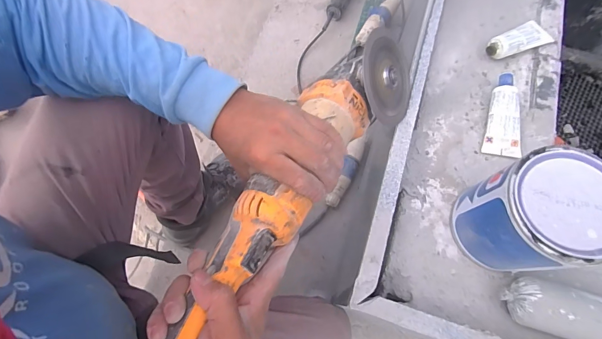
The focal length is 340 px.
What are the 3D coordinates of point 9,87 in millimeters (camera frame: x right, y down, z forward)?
(-264, -74, 311)

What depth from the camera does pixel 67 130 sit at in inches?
14.90

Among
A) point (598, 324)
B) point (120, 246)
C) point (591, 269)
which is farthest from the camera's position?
point (120, 246)

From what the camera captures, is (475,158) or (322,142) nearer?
(322,142)

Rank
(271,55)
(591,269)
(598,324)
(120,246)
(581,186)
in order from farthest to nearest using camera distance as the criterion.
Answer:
(271,55) > (120,246) > (591,269) > (598,324) > (581,186)

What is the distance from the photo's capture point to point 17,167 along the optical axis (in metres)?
0.382

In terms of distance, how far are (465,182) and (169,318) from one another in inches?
14.05

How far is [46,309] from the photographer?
260 mm

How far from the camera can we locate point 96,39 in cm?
31.1

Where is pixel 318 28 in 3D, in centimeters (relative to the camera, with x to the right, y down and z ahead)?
(5.2, -42.5, 103.3)

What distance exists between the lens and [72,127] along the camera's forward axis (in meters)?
0.379

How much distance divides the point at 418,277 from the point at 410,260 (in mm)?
19

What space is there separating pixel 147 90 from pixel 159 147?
0.180 m

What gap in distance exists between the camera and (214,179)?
72.9 cm

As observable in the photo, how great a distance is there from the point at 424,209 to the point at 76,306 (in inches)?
14.44

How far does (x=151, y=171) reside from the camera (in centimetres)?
54.0

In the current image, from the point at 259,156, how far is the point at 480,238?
0.772 ft

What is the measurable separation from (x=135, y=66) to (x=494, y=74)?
460 millimetres

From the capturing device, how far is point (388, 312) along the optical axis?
334 millimetres

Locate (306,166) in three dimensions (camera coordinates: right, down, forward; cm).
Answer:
(0.5, -0.3, 30.2)

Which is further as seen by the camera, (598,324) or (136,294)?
(136,294)

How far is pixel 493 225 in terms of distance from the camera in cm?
31.7

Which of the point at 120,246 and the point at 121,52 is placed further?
the point at 120,246
